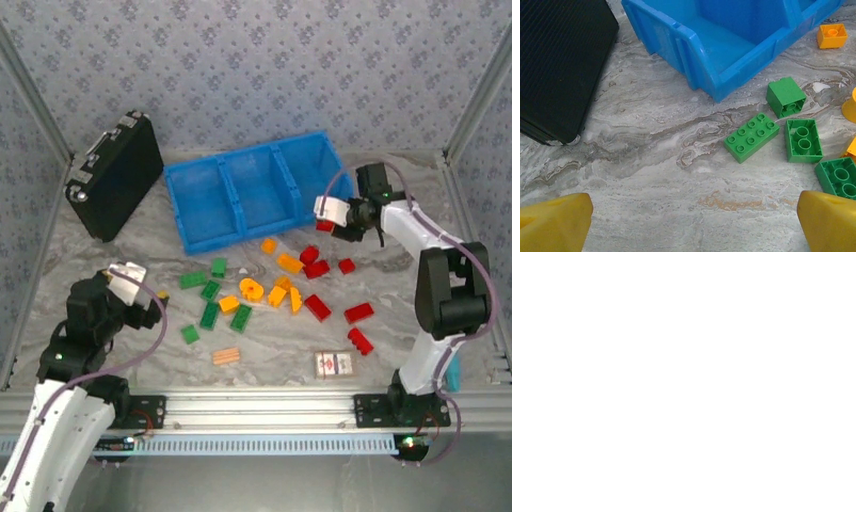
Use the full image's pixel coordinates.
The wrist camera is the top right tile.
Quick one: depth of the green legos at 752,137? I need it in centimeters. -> 25
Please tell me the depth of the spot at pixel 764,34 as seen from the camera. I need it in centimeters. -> 33
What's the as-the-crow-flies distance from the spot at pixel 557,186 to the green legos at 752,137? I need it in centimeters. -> 28
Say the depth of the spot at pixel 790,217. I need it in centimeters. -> 21
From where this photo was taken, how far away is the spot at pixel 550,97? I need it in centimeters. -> 27
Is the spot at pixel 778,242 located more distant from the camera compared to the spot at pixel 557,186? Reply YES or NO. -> NO.
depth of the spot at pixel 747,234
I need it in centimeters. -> 21
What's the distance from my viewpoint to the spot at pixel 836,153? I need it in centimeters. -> 24
